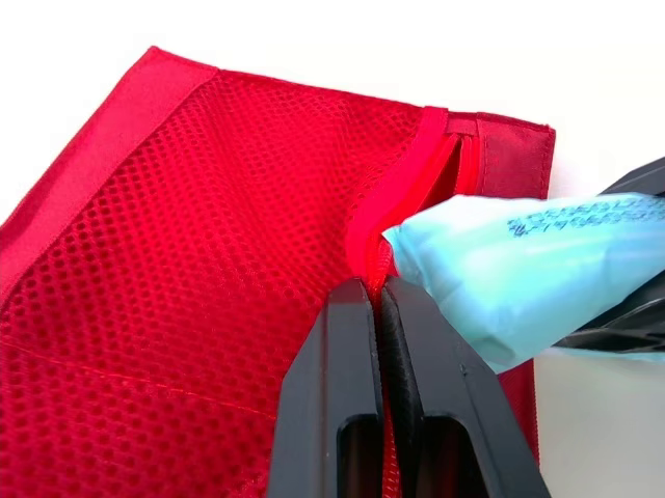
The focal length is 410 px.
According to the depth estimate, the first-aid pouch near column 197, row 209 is 13 centimetres from the camera.
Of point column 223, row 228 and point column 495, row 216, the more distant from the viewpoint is point column 223, row 228.
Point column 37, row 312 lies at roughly 11 centimetres from the camera.
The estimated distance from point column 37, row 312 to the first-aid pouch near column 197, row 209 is 5 centimetres.
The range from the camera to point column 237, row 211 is 13 centimetres.
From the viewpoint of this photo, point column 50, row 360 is 11 centimetres away.
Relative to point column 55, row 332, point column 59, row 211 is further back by 2 centimetres.
